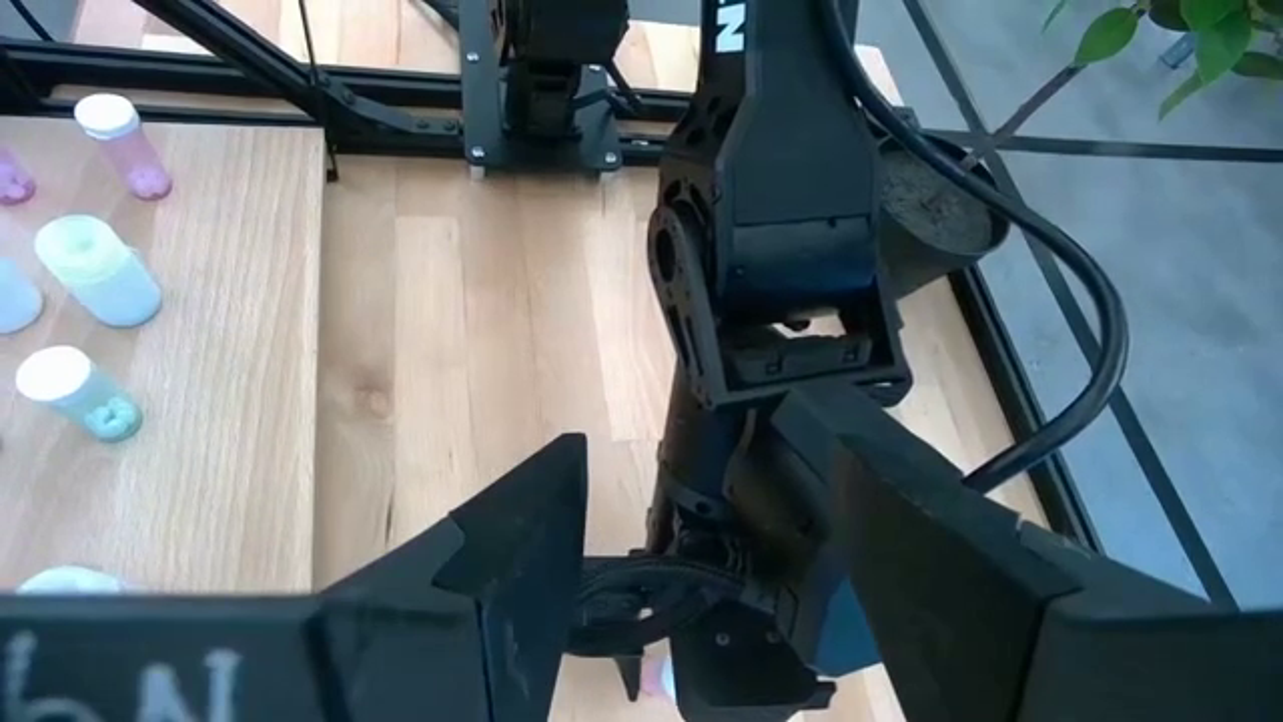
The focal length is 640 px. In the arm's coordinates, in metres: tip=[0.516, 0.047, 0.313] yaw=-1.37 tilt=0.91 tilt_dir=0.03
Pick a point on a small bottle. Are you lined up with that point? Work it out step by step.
Small bottle: pixel (91, 261)
Spot straight below the gripper: (558, 646)
Error right in the image ≈ -0.252 m
Error up in the image ≈ 0.160 m
Image right, in the arm's axes = (cos(yaw), sin(yaw)) = (cos(-1.37), sin(-1.37)) = (0.199, -0.980)
Image up, in the arm's axes = (-sin(yaw), cos(yaw)) = (0.980, 0.199)
Move = error right · image right + error up · image up = -0.252 · (0.199, -0.980) + 0.160 · (0.980, 0.199) = (0.107, 0.279) m
Target = tip + move = (0.516, 0.047) + (0.107, 0.279) = (0.623, 0.326) m
Length of the move = √(0.107² + 0.279²) = 0.299 m
Lined up (within 0.02 m)? 0.299 ≥ 0.02, so no
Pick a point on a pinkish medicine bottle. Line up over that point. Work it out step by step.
Pinkish medicine bottle: pixel (109, 121)
Spot straight below the gripper: (558, 646)
Error right in the image ≈ -0.275 m
Error up in the image ≈ 0.250 m
Image right, in the arm's axes = (cos(yaw), sin(yaw)) = (cos(-1.37), sin(-1.37)) = (0.199, -0.980)
Image up, in the arm's axes = (-sin(yaw), cos(yaw)) = (0.980, 0.199)
Move = error right · image right + error up · image up = -0.275 · (0.199, -0.980) + 0.250 · (0.980, 0.199) = (0.190, 0.319) m
Target = tip + move = (0.516, 0.047) + (0.190, 0.319) = (0.706, 0.366) m
Length of the move = √(0.190² + 0.319²) = 0.371 m
Lined up before moving (within 0.02 m)? 0.371 ≥ 0.02, so no
